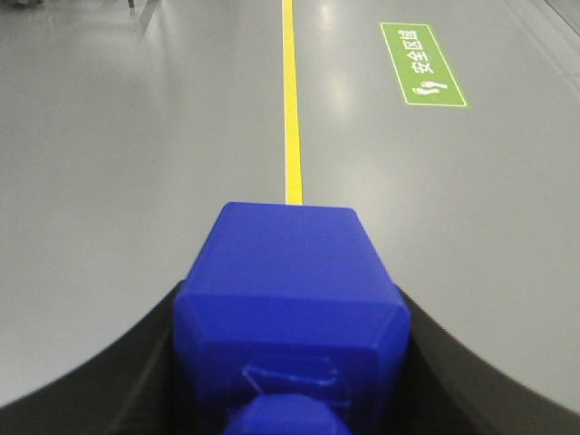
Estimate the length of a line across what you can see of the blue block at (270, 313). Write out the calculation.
Actual span ≈ 5.1 cm
Endpoints: (175, 304), (409, 326)
Span in pixels = √((409 − 175)² + (326 − 304)²) = 235 px
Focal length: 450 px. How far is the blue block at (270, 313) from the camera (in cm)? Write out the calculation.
Distance from the camera = focal length × actual span / span in pixels = 450 × 5.1 / 235 = 9.8 cm
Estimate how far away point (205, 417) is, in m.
0.09
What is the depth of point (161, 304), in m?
0.11
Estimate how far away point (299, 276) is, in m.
0.11
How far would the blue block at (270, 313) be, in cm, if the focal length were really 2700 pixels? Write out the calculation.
Distance from the camera = focal length × actual span / span in pixels = 2700 × 5.1 / 235 = 58.6 cm
